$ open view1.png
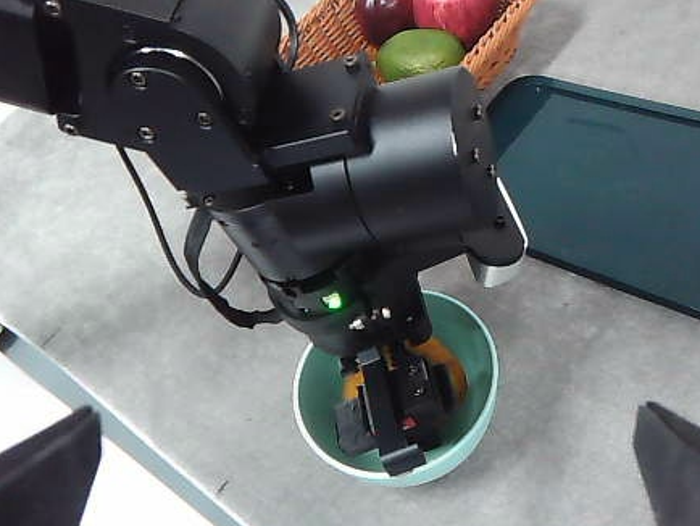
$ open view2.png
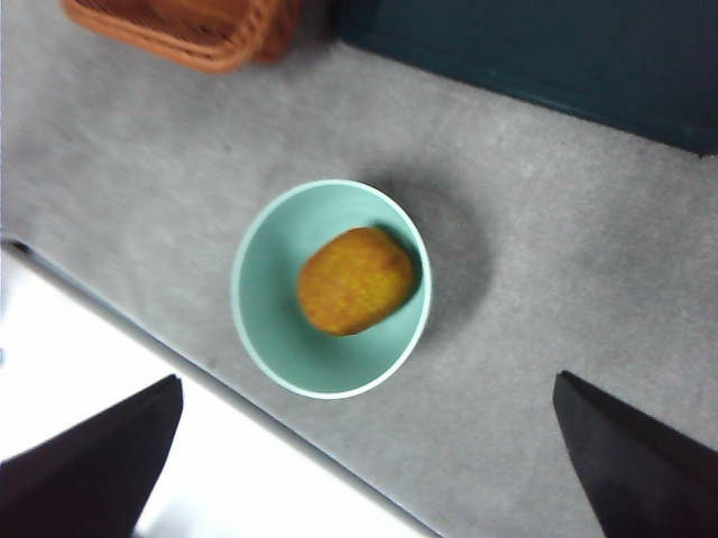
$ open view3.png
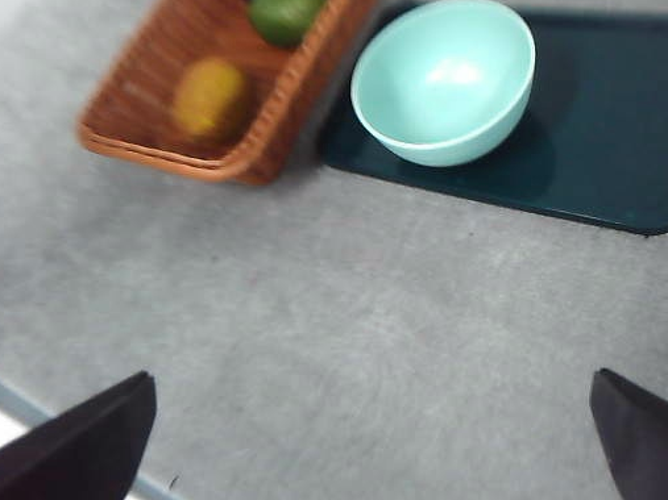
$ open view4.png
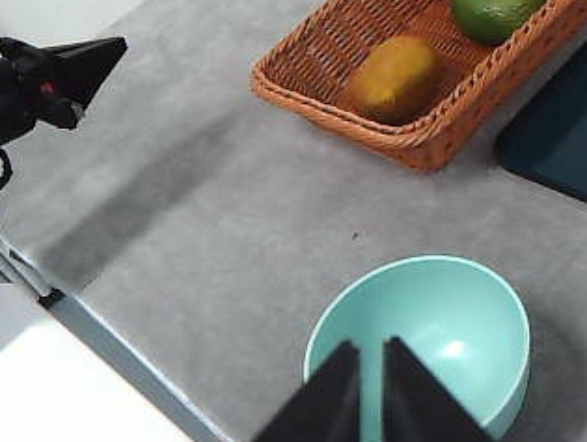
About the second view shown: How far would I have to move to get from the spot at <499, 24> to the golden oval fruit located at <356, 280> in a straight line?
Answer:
around 17.5 cm
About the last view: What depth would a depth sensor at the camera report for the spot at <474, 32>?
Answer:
around 62.9 cm
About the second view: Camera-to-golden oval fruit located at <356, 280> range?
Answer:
around 27.9 cm
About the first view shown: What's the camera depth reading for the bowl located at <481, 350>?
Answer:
around 41.5 cm
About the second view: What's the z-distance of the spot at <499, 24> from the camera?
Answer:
around 30.1 cm
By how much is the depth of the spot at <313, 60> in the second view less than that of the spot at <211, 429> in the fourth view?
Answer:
16.9 cm
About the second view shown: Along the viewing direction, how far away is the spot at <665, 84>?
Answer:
around 26.6 cm
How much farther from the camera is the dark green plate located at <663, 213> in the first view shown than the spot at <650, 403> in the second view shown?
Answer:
22.1 cm
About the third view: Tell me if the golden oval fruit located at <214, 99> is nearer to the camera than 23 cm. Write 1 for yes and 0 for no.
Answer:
0
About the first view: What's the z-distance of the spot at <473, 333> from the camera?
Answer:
around 41.8 cm
